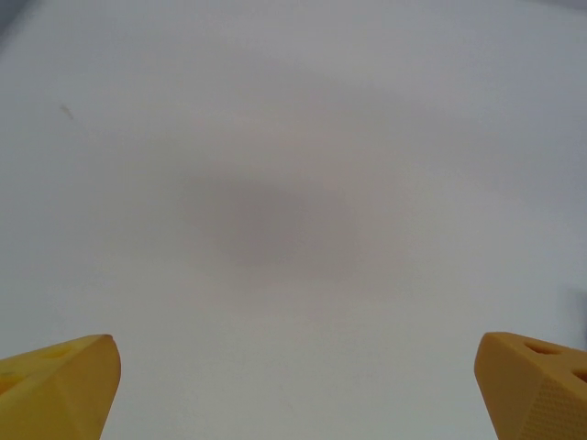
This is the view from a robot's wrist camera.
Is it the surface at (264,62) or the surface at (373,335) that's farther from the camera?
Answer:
The surface at (264,62)
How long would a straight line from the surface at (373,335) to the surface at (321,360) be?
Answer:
Roughly 4.0cm
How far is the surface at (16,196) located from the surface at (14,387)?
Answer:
Roughly 23.9cm
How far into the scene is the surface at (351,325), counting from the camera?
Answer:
Roughly 24.7cm
